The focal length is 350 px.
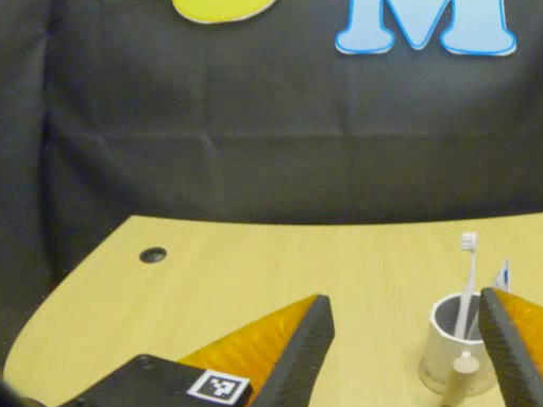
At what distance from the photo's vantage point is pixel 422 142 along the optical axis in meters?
0.57

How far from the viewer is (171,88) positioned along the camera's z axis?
0.67 m

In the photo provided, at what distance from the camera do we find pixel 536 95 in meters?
0.47

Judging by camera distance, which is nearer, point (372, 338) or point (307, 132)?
point (372, 338)

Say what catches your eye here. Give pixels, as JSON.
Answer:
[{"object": "pale wooden tabletop", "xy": [224, 280]}, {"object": "small white plastic cup", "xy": [450, 343]}]

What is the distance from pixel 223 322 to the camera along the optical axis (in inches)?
15.97

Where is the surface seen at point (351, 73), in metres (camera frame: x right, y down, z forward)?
(0.135, -0.266, 0.557)

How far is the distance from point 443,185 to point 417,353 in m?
0.41

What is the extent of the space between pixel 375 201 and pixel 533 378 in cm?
60.2

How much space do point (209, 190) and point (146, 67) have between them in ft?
1.11

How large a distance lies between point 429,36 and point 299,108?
29.0 cm

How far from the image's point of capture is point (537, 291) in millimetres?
330

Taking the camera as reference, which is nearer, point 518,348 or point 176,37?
point 518,348

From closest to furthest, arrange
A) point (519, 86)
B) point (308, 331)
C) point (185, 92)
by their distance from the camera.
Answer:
point (308, 331)
point (519, 86)
point (185, 92)

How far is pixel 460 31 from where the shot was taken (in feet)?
1.50

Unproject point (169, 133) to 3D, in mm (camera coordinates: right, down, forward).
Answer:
(-233, -159, 711)

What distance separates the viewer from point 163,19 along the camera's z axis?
617 millimetres

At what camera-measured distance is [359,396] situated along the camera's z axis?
276 mm
